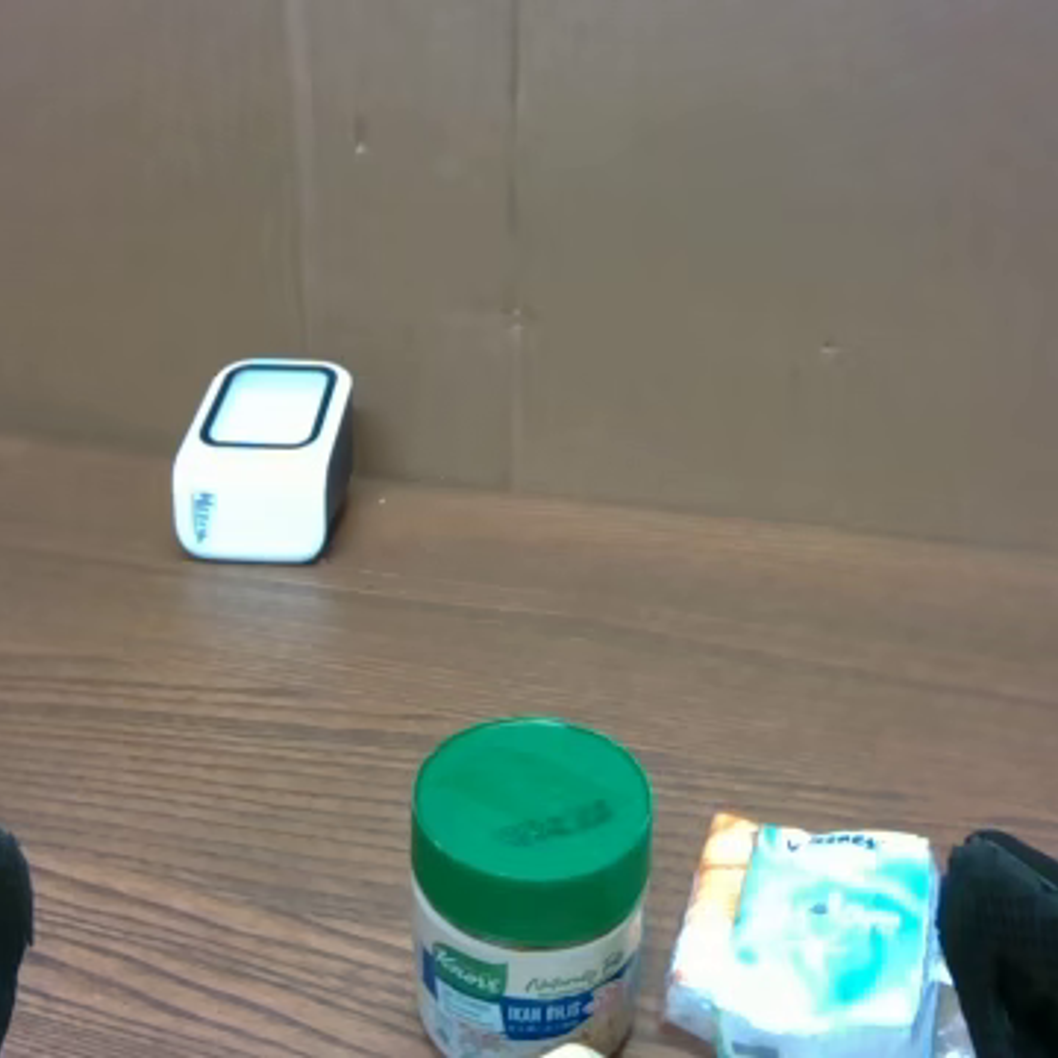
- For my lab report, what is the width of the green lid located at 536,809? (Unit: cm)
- Best guess: 6.2 centimetres.
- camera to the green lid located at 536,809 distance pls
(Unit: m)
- The camera is 0.254 metres from the green lid located at 536,809.
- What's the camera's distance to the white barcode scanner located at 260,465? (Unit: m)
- The camera is 0.538 metres from the white barcode scanner located at 260,465.
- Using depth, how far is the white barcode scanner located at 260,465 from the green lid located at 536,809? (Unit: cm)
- Roughly 33.6 centimetres.
